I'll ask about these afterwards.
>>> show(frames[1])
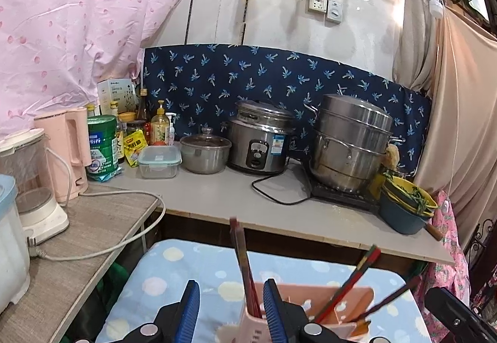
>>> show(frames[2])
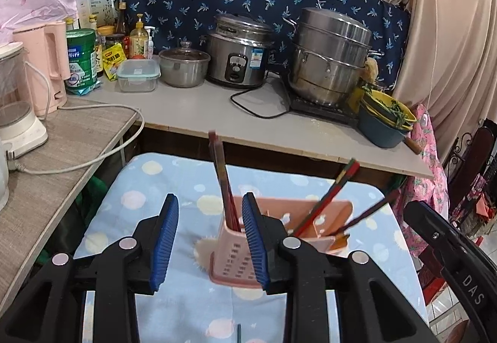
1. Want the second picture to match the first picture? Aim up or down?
up
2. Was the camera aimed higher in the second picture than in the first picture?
no
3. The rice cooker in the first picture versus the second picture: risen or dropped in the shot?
dropped
